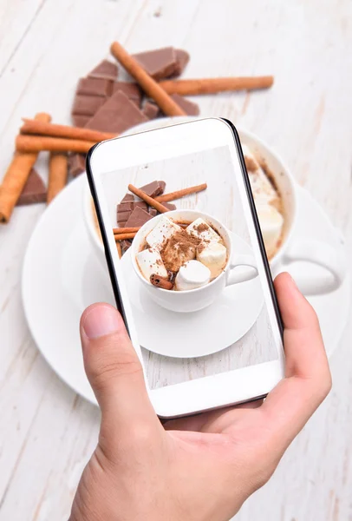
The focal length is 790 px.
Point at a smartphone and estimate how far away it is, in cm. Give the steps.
Position in the image: (188, 264)
Edge pixels: (157, 131), (222, 405)
Span in the image = sqrt((222 - 157)^2 + (405 - 131)^2) = 282 px
Real span: about 11.2 cm
Depth = focal length * real span / span in the image = 790 * 11.2 / 282 = 31.4 cm
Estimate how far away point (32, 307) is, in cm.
40.0
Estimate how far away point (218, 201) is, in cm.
32.0
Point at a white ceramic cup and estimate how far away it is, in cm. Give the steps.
Position in the image: (291, 212)
Edge pixels: (86, 186), (343, 259)
Span in the image = sqrt((343 - 86)^2 + (259 - 186)^2) = 267 px
Real span: about 12.4 cm
Depth = focal length * real span / span in the image = 790 * 12.4 / 267 = 36.7 cm
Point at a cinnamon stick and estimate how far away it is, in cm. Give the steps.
Position in the image: (216, 84)
Edge pixels: (161, 87), (273, 82)
Span in the image = sqrt((273 - 161)^2 + (87 - 82)^2) = 112 px
Real span: about 6.7 cm
Depth = focal length * real span / span in the image = 790 * 6.7 / 112 = 47.3 cm
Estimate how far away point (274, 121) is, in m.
0.47
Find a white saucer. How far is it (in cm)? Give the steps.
Position in the image: (84, 282)
Edge pixels: (22, 287), (347, 277)
Span in the image = sqrt((347 - 22)^2 + (287 - 277)^2) = 325 px
Real span: about 16.8 cm
Depth = focal length * real span / span in the image = 790 * 16.8 / 325 = 40.8 cm
